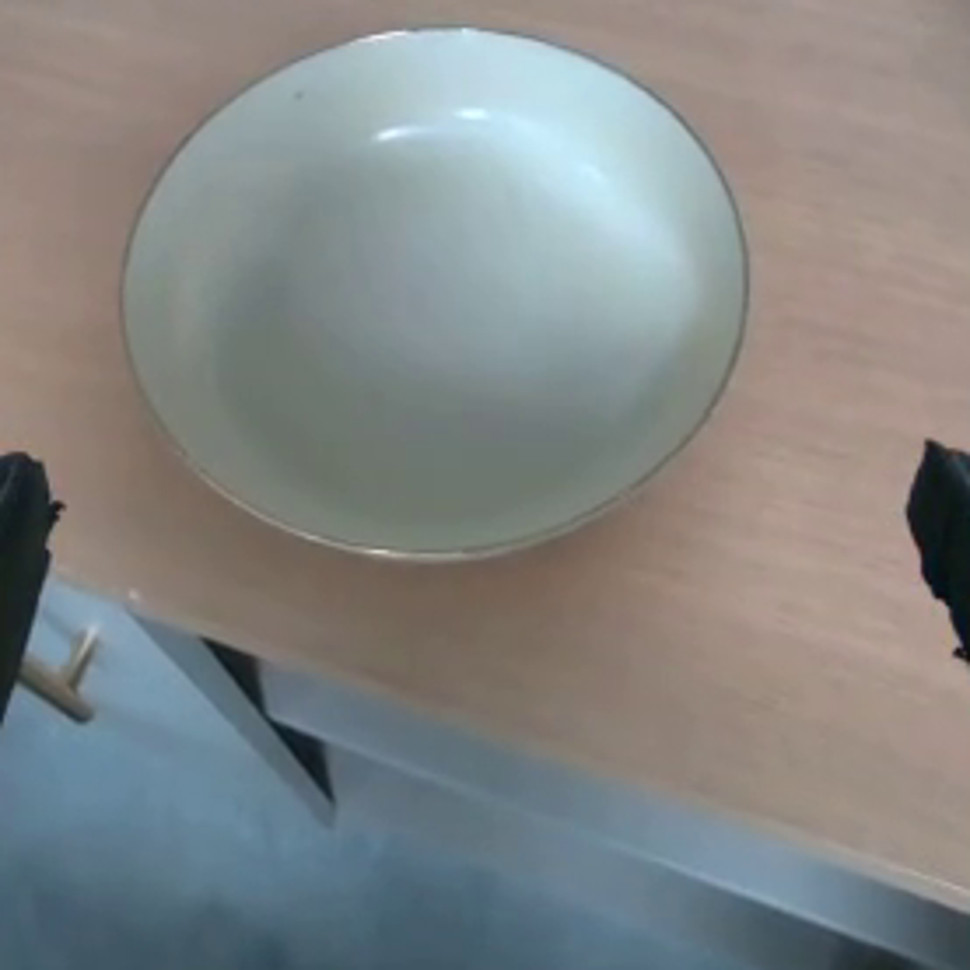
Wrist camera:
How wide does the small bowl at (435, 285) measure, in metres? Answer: 0.148 m
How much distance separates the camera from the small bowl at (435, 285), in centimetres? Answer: 29.8 cm
